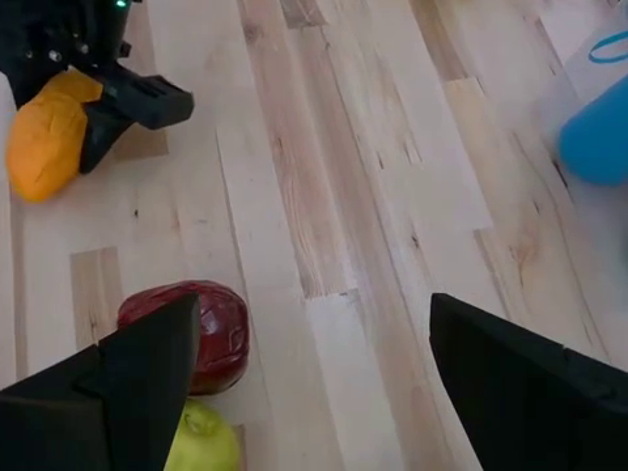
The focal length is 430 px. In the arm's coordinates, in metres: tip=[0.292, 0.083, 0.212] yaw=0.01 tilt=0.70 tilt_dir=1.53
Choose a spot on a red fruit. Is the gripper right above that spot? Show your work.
Red fruit: pixel (224, 312)
Where the gripper would land: (276, 360)
Offset right in the image ≈ -0.036 m
Offset up in the image ≈ 0.026 m
Image right, in the arm's axes = (cos(yaw), sin(yaw)) = (cos(0.01), sin(0.01)) = (1.000, 0.010)
Image up, in the arm's axes = (-sin(yaw), cos(yaw)) = (-0.010, 1.000)
Move = offset right * image right + offset up * image up = -0.036 * (1.000, 0.010) + 0.026 * (-0.010, 1.000) = (-0.036, 0.026) m
Goal = tip + move = (0.292, 0.083) + (-0.036, 0.026) = (0.256, 0.109) m
Distance to move = sqrt((-0.036)^2 + 0.026^2) = 0.044 m
Lined up (within 0.02 m)? 0.044 >= 0.02, so no
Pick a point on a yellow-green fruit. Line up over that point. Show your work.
Yellow-green fruit: pixel (206, 446)
Where the gripper would land: (276, 360)
Offset right in the image ≈ -0.044 m
Offset up in the image ≈ -0.053 m
Image right, in the arm's axes = (cos(yaw), sin(yaw)) = (cos(0.01), sin(0.01)) = (1.000, 0.010)
Image up, in the arm's axes = (-sin(yaw), cos(yaw)) = (-0.010, 1.000)
Move = offset right * image right + offset up * image up = -0.044 * (1.000, 0.010) + (-0.053) * (-0.010, 1.000) = (-0.043, -0.053) m
Goal = tip + move = (0.292, 0.083) + (-0.043, -0.053) = (0.249, 0.030) m
Distance to move = sqrt((-0.043)^2 + (-0.053)^2) = 0.068 m
Lined up to begin with (within 0.02 m)? 0.068 >= 0.02, so no
